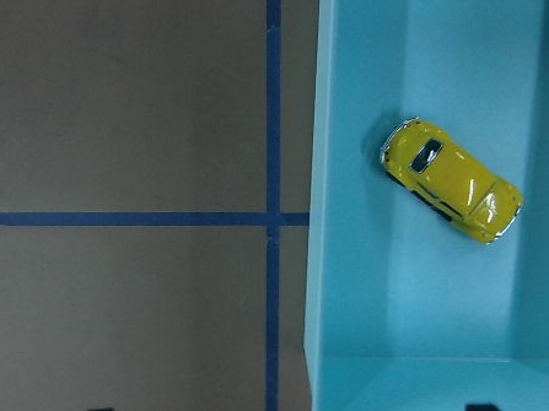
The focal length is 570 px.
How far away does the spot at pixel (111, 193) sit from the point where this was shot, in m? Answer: Maybe 0.414 m.
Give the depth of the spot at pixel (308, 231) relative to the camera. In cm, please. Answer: 43.1 cm.
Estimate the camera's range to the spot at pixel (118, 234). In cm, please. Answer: I'd estimate 42.0 cm.
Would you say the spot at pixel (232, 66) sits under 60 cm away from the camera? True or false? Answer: True.
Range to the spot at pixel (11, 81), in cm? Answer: It's roughly 39.4 cm from the lens.
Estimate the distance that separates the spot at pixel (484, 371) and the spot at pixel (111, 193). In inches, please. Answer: Around 12.3 in.
